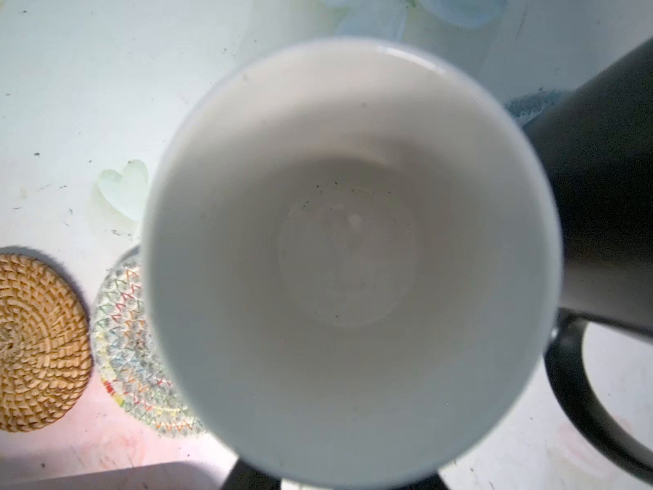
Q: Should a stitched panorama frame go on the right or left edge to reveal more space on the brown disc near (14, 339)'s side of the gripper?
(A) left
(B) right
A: A
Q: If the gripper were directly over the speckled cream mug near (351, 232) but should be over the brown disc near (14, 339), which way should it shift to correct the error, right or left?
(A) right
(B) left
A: B
